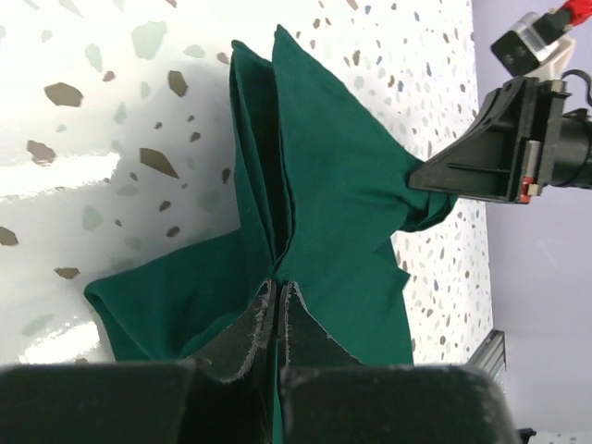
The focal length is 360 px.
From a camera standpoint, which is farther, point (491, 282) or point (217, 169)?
point (491, 282)

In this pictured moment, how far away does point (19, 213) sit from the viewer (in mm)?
200

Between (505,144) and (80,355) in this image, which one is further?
(505,144)

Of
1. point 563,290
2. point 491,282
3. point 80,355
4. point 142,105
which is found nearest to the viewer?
point 80,355

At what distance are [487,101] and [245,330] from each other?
32.2 centimetres

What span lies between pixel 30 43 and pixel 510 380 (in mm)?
971

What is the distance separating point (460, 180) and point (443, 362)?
408mm

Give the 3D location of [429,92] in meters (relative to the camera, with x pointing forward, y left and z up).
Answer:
(0.533, -0.190, 0.198)

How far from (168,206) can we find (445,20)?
0.540 meters

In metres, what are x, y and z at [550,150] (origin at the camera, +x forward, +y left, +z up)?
(0.276, -0.193, 0.058)

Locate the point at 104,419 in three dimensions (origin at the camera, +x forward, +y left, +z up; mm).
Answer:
(30, 16, -16)

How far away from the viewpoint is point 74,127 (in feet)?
0.712

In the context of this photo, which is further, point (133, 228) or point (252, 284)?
point (252, 284)

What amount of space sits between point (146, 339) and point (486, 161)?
0.960ft

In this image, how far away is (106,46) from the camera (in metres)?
0.228

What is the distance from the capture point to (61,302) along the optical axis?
216 millimetres

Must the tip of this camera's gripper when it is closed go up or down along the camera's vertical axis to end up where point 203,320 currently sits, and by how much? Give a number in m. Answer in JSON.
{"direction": "down", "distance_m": 0.044}

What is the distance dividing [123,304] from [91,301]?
0.75 inches

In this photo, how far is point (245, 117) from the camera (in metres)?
0.207

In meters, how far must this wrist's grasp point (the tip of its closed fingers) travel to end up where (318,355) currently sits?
0.074

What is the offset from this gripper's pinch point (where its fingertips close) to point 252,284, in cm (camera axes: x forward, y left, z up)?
(12.3, 2.9, -2.0)

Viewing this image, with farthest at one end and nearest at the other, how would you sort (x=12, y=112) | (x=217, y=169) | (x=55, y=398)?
(x=217, y=169), (x=12, y=112), (x=55, y=398)

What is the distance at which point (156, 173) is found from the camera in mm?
254

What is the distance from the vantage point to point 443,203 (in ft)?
1.033

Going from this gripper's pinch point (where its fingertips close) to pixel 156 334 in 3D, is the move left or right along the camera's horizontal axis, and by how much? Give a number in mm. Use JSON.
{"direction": "left", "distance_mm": 87}

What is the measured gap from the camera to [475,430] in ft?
0.097

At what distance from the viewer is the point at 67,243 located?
0.217m
